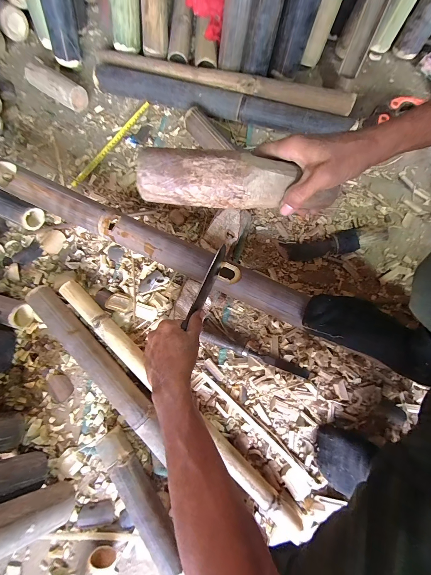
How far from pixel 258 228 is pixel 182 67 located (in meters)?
0.431

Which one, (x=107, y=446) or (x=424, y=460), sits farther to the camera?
(x=107, y=446)

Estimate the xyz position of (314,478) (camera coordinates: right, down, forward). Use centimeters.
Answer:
(19.5, 37.4, 49.0)

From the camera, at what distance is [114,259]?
58.9cm

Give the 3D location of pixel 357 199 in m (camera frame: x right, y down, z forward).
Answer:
(0.341, -0.211, 0.599)

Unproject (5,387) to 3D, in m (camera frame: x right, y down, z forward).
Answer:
(-0.457, 0.218, 0.544)

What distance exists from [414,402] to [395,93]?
2.514ft

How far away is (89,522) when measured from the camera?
0.491 m

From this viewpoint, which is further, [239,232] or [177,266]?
[239,232]

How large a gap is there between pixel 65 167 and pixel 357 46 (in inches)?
29.88

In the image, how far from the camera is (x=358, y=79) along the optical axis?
64.5 cm

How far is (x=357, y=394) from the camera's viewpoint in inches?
20.54

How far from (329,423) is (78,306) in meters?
0.577

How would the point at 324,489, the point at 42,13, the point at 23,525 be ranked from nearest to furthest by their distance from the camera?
the point at 23,525 < the point at 324,489 < the point at 42,13

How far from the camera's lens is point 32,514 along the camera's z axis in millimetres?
424

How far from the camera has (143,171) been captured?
0.292m

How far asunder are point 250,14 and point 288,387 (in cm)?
78.7

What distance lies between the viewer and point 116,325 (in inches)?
21.60

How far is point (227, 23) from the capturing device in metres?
0.548

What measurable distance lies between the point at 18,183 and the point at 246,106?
0.528 meters

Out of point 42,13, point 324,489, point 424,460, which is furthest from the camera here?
point 42,13

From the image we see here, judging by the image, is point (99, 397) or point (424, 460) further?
point (99, 397)

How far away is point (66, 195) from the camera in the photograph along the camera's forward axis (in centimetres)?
50.7
